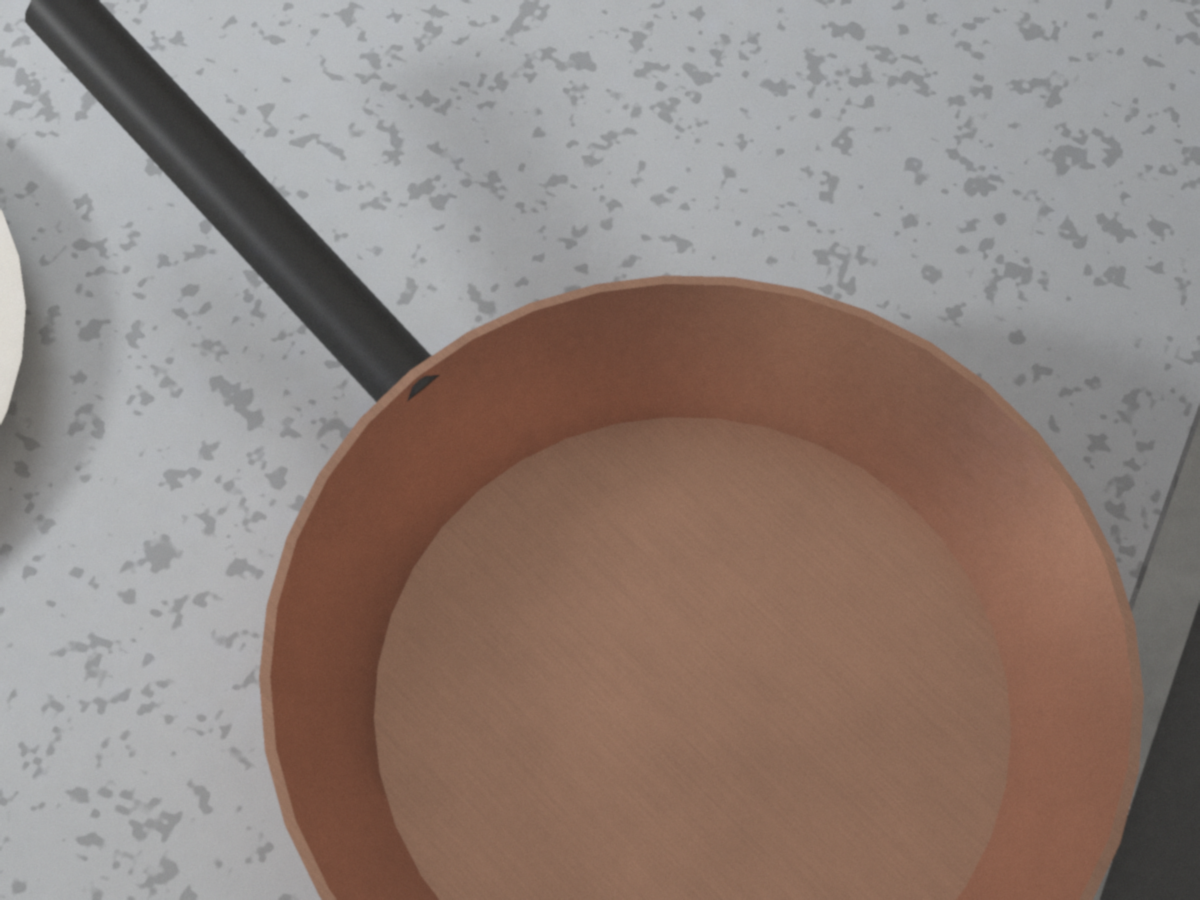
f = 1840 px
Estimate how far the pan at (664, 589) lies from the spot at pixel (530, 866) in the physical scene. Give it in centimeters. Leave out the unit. 9.2
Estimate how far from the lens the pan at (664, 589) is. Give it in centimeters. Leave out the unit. 55.3
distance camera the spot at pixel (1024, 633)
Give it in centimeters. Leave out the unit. 53.8
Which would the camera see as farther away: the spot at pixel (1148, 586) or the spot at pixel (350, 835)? spot at pixel (1148, 586)
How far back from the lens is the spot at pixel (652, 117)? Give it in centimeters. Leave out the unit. 63.5
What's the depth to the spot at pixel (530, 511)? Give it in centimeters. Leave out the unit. 56.4
